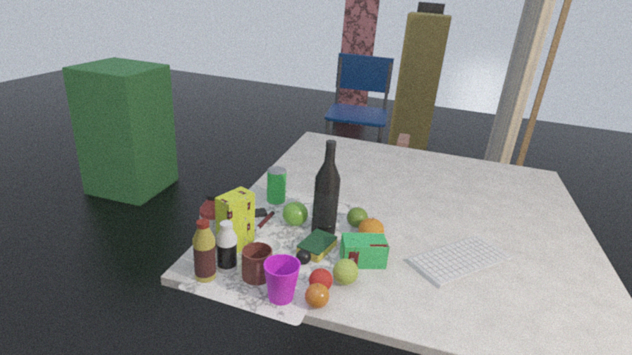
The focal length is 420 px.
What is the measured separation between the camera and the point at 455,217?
4.815 feet

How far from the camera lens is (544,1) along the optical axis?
5.951 feet

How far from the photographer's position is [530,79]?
6.387 feet

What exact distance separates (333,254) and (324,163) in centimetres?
26.2

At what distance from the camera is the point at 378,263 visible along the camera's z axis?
3.797 ft

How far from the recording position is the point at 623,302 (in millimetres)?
1113

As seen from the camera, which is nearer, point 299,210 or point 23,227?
point 299,210

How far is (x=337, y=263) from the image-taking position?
1082 mm

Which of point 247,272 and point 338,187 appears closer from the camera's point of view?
point 247,272

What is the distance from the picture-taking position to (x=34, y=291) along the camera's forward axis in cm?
186.8

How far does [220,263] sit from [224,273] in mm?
33

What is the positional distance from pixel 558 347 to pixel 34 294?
6.572 feet

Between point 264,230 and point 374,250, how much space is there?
1.172 ft

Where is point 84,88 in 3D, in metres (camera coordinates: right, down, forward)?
(-1.295, -0.499, 2.365)

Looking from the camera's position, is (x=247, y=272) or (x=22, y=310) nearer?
(x=247, y=272)

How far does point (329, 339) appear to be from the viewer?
173.8 centimetres

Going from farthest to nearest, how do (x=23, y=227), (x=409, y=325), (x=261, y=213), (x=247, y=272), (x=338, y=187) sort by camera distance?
(x=23, y=227) → (x=261, y=213) → (x=338, y=187) → (x=247, y=272) → (x=409, y=325)

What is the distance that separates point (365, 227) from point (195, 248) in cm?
49.4

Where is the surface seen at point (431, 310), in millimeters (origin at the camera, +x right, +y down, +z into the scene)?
(282, 325, 1034)

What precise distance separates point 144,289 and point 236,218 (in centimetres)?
105.7

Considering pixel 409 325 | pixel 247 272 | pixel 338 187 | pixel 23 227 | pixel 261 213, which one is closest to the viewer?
pixel 409 325

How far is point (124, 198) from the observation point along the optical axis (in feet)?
8.55

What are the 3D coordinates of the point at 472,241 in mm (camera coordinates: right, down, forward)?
(483, 197, 1302)
